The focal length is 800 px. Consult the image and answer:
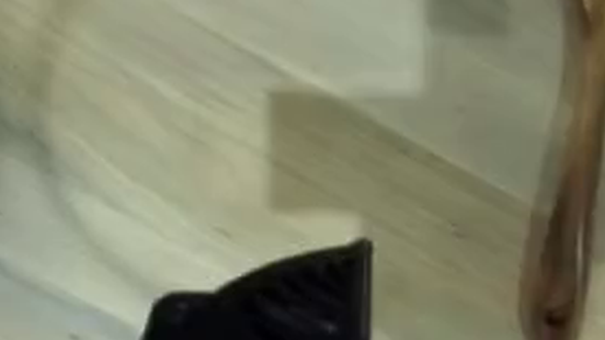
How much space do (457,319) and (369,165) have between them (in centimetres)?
8.2

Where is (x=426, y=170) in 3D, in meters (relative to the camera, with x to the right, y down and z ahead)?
(0.055, 0.000, 0.346)

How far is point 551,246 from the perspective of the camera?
1.104 ft

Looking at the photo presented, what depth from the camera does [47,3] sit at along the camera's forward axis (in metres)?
0.350

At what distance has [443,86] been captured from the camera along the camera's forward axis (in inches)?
13.32

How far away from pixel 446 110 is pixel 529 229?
65mm

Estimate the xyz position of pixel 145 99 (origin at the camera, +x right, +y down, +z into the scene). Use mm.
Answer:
(-67, -30, 353)

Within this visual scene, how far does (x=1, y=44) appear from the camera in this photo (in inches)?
14.00

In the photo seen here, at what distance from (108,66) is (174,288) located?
10.2 centimetres

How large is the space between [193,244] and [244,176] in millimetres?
39

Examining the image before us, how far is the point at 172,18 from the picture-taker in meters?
0.346

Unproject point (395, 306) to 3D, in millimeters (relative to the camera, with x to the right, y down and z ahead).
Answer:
(43, 62, 359)

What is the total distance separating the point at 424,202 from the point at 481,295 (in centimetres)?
5.0

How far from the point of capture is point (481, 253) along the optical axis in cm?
35.0

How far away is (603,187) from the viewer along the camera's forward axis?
339 millimetres

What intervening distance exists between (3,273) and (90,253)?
0.138ft

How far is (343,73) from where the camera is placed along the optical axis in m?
0.342

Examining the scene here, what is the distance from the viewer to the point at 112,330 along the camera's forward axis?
14.78 inches
